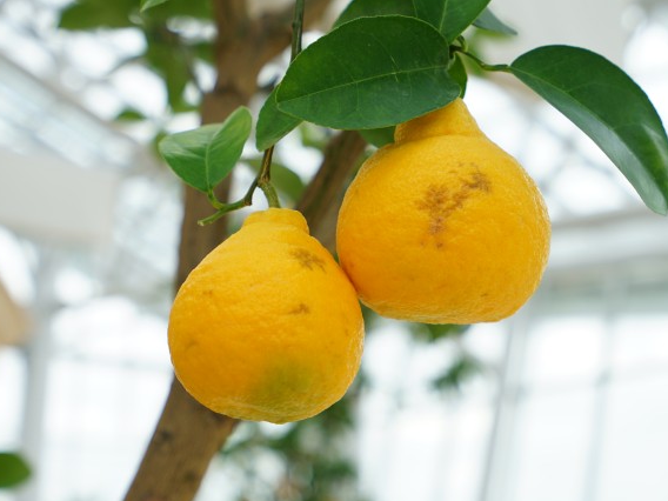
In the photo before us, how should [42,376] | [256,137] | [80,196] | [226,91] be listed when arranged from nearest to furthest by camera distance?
[256,137], [226,91], [80,196], [42,376]

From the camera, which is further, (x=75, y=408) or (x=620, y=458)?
(x=75, y=408)

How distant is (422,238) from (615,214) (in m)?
12.1

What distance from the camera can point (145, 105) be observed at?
14.9 m

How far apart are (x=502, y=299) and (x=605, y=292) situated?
13.3 meters

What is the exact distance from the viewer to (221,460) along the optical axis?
21.7ft

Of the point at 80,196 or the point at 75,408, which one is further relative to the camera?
the point at 75,408

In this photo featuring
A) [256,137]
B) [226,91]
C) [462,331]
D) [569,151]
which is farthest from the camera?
[569,151]

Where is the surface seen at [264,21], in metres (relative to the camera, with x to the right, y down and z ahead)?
(-0.06, -0.19, 0.96)

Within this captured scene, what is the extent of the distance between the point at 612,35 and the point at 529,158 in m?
10.1

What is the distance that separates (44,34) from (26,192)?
18.0 feet

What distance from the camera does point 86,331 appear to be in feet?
60.7

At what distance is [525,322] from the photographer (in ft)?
45.6

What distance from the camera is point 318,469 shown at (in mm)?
6417

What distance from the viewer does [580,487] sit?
1254cm

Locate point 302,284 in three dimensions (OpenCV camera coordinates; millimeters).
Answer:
(-14, 15, 517)

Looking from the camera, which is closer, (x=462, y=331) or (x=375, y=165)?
(x=375, y=165)

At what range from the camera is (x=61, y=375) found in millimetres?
17951

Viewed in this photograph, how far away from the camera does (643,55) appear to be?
10180 millimetres

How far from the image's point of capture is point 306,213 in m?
0.74

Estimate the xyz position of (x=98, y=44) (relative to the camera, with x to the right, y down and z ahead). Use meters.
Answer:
(-2.75, -2.40, 13.62)

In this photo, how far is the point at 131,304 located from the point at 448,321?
61.5 feet

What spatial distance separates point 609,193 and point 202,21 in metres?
11.5
